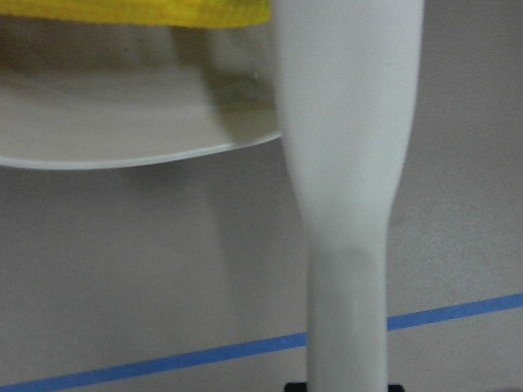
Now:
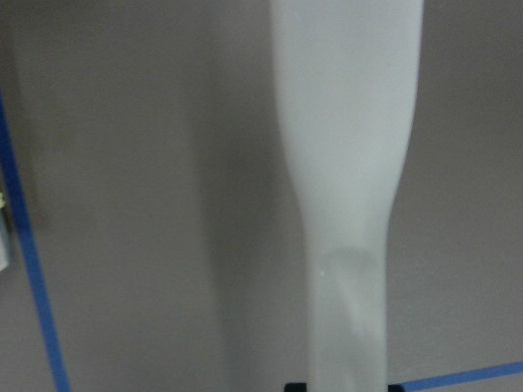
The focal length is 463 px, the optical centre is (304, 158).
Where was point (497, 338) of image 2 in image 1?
out of view
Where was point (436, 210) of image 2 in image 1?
out of view
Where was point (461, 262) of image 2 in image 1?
out of view
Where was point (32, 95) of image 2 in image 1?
out of view
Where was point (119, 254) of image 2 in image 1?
[428, 80]
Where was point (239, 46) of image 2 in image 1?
out of view
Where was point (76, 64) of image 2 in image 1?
out of view
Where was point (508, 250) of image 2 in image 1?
out of view
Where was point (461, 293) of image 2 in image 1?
out of view
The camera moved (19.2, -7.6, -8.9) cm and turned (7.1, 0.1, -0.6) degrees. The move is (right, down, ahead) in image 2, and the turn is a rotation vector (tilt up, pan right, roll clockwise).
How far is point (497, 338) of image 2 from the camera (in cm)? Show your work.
Same point in image 1: out of view, so can't triangulate
Depth ≈ 37.3 cm
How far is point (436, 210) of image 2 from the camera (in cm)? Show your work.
Same point in image 1: out of view, so can't triangulate
Depth ≈ 34.2 cm
